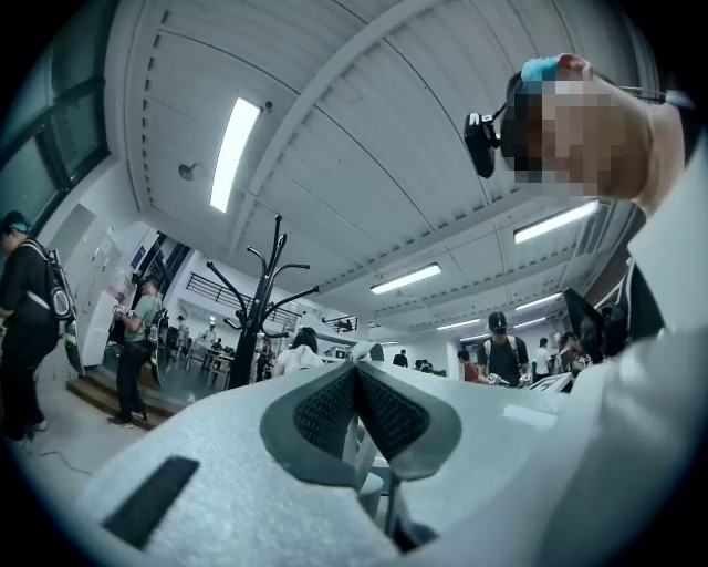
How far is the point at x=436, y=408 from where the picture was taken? 5.2 cm
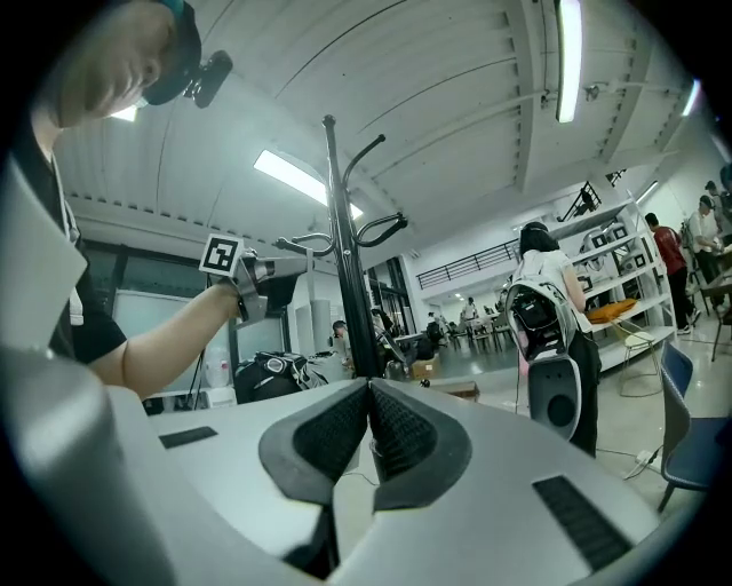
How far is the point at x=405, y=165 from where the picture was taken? 165.4 cm
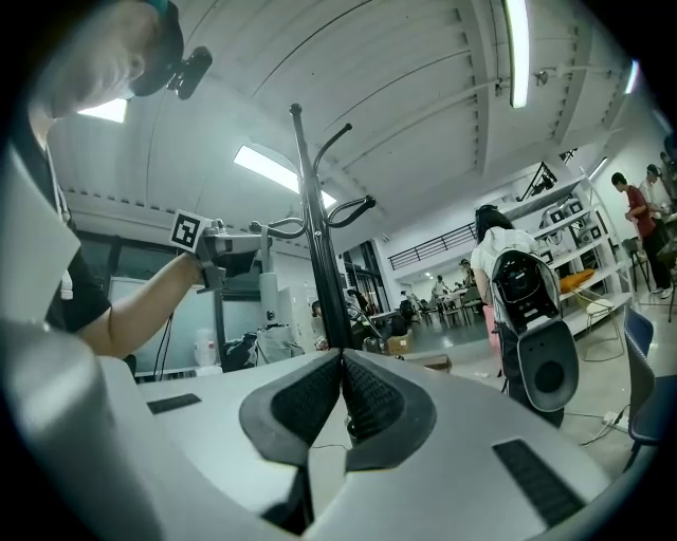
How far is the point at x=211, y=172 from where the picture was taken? 131.1 cm
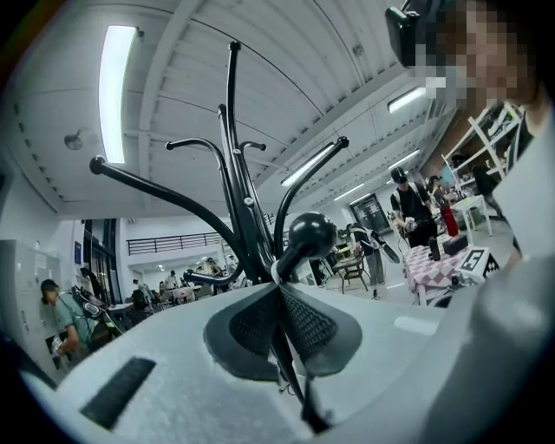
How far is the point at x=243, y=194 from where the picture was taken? 17.8 cm
